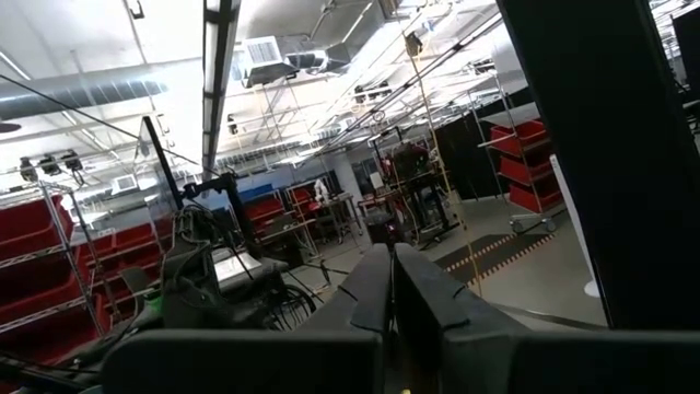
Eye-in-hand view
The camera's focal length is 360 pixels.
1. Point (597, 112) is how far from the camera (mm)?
1157 millimeters
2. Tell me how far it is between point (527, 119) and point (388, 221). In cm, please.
203.6 centimeters
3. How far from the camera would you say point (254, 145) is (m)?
4.765 meters
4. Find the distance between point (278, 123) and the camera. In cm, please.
475.4 centimeters
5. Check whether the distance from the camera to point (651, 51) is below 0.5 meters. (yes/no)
no
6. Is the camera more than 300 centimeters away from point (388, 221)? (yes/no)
yes
